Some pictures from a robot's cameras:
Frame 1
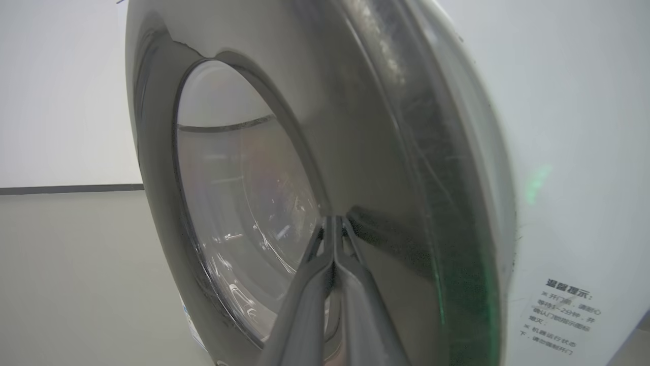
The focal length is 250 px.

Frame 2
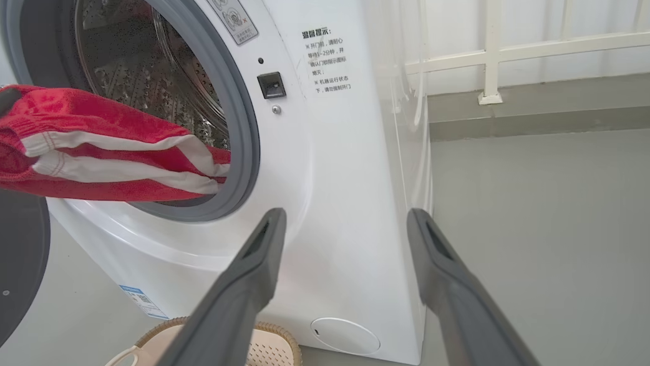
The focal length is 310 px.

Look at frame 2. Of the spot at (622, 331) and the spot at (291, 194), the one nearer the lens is the spot at (291, 194).
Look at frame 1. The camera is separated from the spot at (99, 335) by 0.600 m.
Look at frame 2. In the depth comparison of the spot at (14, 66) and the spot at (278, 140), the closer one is the spot at (278, 140).
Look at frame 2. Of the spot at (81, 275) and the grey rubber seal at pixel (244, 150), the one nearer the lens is the grey rubber seal at pixel (244, 150).
